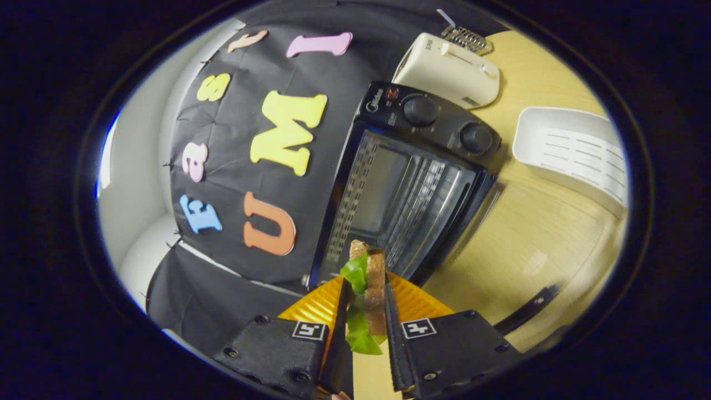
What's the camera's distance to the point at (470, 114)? Approx. 144 millimetres
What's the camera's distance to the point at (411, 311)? Approx. 76 millimetres
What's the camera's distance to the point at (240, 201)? Approx. 737 millimetres
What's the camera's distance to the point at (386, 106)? Approx. 143 millimetres
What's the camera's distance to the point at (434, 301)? Approx. 82 millimetres
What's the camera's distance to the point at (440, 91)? Approx. 224 millimetres
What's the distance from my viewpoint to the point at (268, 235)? Approx. 802 millimetres
